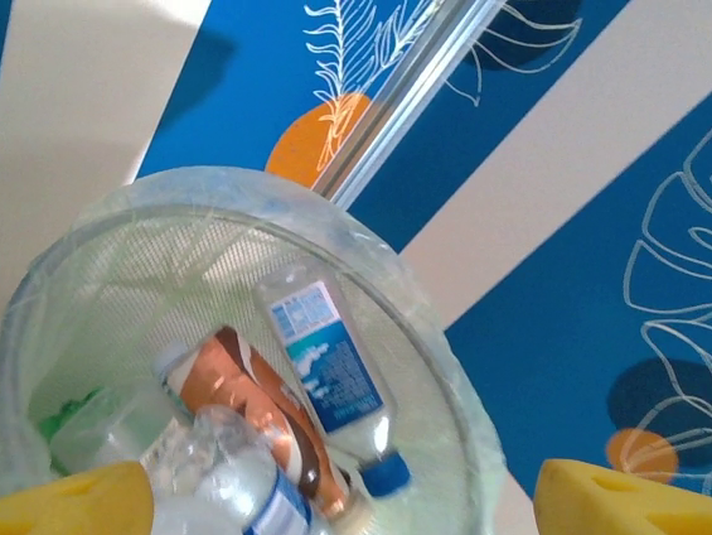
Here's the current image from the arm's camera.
Relative to the photo, should the blue-label bottle @ column 323, row 355 be pushed down or up so it arrives at the bin @ column 247, row 189?
Up.
keeping the gripper still, which horizontal direction in the frame should the bin @ column 247, row 189 go to line up with it?
Right.
Which horizontal direction in the frame should the gripper slide to line up with the blue-label bottle @ column 323, row 355?
Left.
